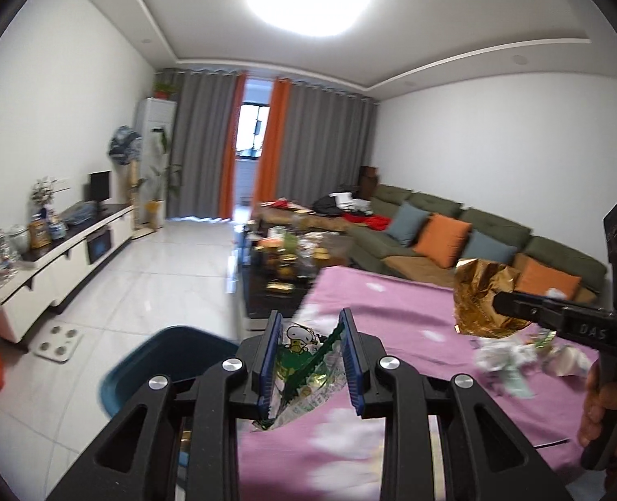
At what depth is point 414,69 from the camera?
2190 mm

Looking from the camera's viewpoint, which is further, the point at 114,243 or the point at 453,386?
the point at 114,243

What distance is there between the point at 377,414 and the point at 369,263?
2114mm

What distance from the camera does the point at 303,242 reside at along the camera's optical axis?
49.57 inches

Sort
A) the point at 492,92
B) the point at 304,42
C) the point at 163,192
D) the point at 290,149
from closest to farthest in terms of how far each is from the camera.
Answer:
the point at 492,92, the point at 304,42, the point at 163,192, the point at 290,149

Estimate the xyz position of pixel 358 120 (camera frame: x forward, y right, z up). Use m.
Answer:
(3.749, 0.844, 2.187)

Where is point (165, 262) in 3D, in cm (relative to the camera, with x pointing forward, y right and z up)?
(202.6, -130.5, -10.6)

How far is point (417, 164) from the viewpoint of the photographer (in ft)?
9.341

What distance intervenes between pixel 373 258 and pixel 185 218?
2.907m

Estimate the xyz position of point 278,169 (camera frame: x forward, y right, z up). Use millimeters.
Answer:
(3699, -465, 1244)

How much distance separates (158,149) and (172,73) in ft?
4.458

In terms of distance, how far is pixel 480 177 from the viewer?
75.56 inches

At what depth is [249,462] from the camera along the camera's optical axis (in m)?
0.120

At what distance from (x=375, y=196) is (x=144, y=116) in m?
3.359

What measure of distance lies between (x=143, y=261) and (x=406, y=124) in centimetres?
364.6

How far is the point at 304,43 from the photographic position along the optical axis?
7.129 ft

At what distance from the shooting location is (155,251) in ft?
7.296

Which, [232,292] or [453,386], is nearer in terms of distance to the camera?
[453,386]

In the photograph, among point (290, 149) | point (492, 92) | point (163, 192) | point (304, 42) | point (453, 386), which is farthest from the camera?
point (290, 149)

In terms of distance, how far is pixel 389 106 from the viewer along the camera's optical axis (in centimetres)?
342.7

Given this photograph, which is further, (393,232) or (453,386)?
(393,232)

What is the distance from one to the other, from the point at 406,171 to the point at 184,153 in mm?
3203

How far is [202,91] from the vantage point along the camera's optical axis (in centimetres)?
297.4
